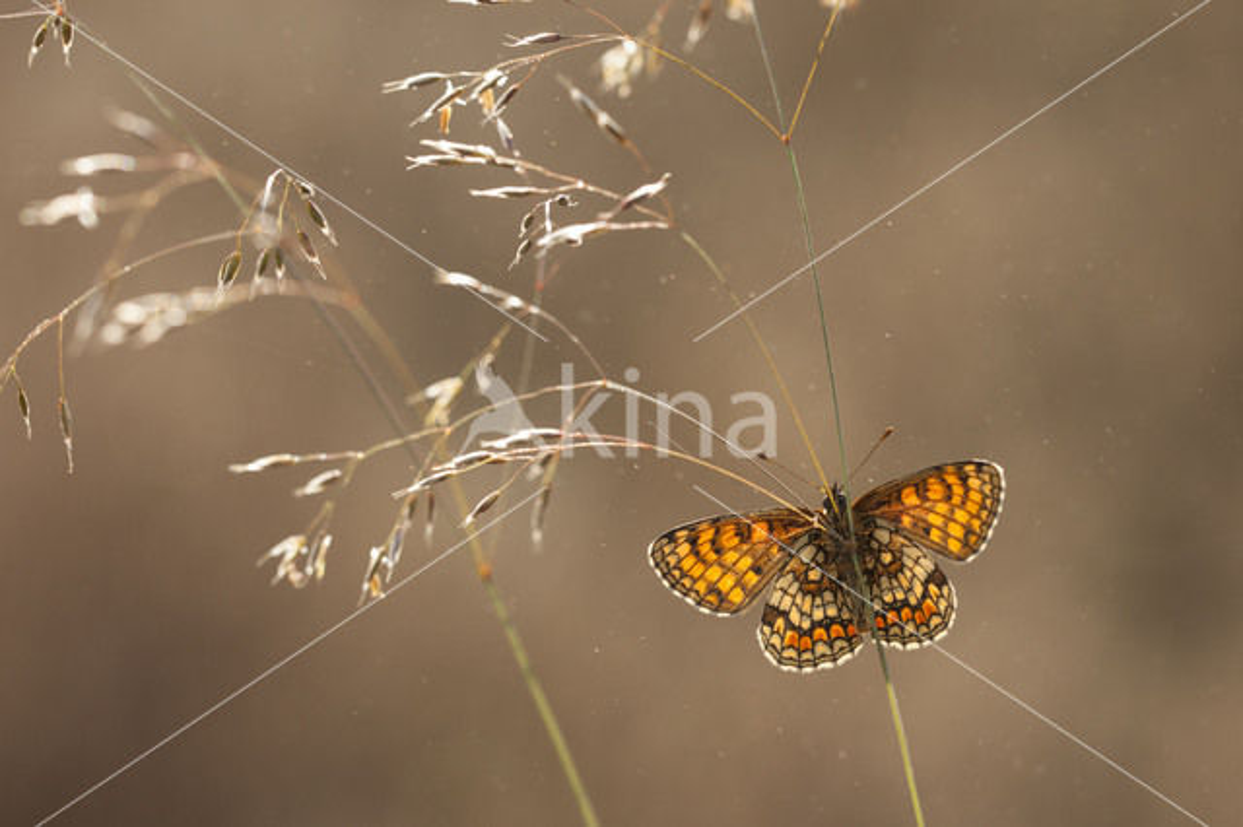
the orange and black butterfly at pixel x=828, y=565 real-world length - 34 mm.
